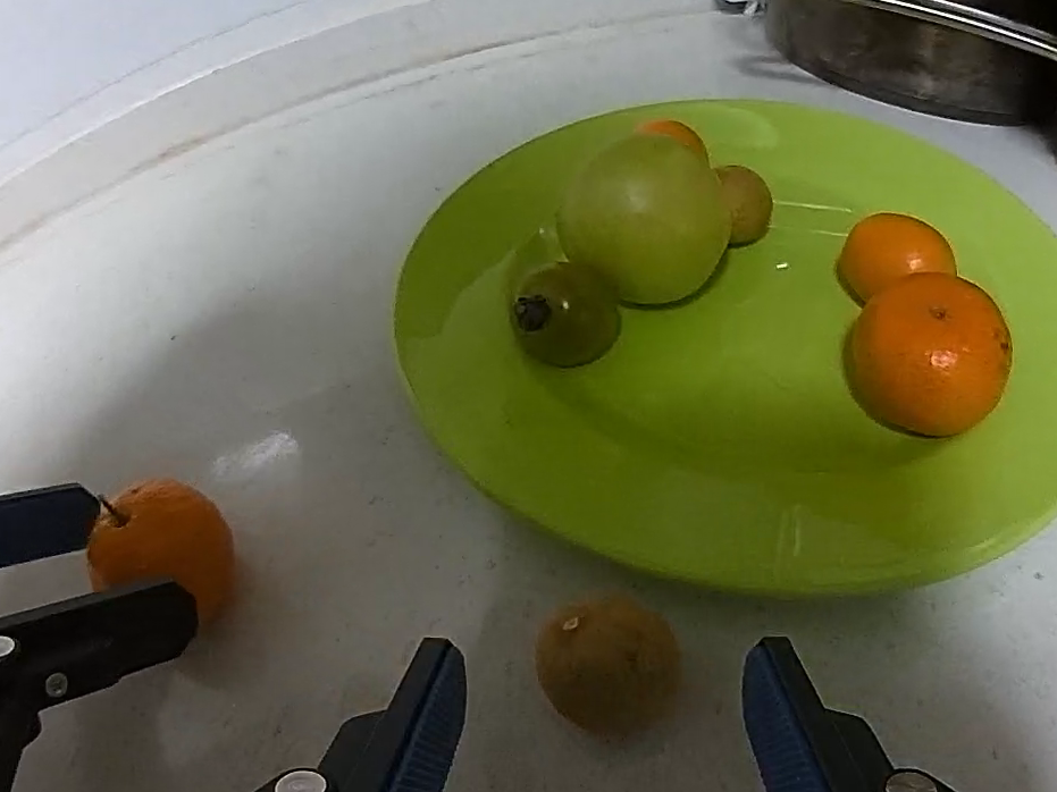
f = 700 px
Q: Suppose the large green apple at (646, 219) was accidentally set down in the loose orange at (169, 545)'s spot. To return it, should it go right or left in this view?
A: Right.
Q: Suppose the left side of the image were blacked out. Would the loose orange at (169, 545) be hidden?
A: Yes.
